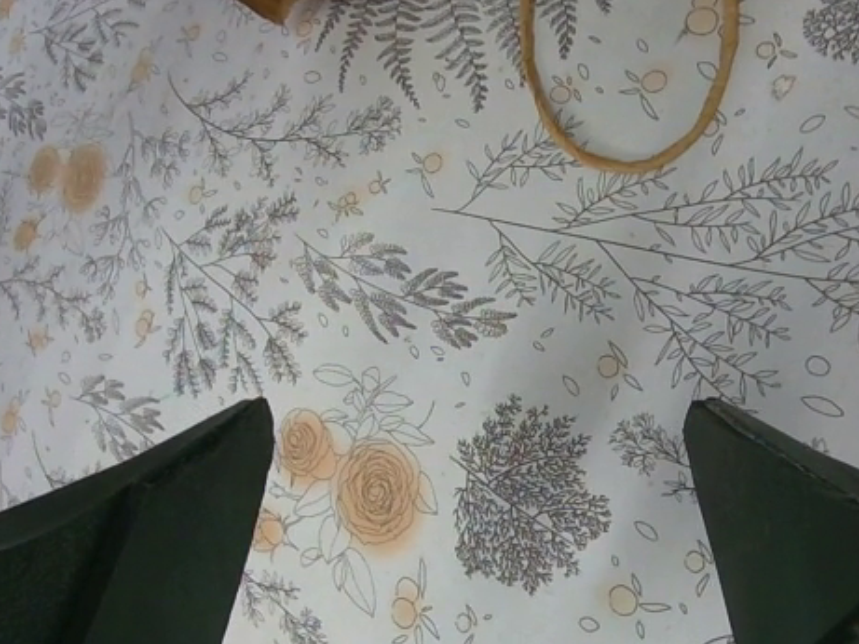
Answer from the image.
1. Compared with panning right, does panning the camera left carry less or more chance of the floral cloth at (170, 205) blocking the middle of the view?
More
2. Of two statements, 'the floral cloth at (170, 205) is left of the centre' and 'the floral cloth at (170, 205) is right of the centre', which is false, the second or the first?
The second
